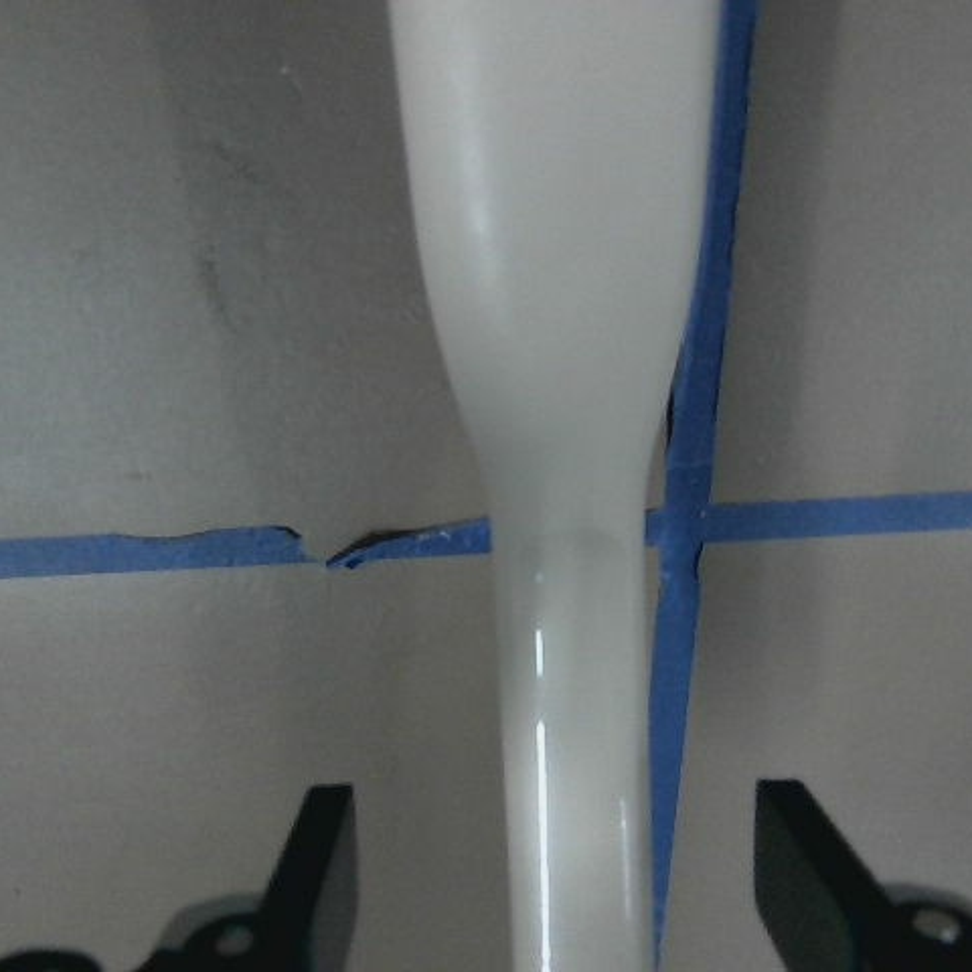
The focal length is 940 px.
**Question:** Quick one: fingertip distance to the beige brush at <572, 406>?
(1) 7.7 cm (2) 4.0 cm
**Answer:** (1) 7.7 cm

